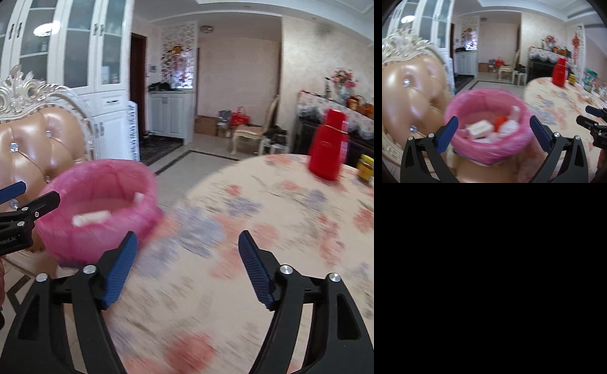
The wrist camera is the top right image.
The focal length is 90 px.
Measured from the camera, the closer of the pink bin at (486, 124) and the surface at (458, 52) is the pink bin at (486, 124).
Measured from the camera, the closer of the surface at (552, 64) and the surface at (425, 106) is the surface at (425, 106).
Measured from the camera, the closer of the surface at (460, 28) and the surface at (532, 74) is the surface at (532, 74).
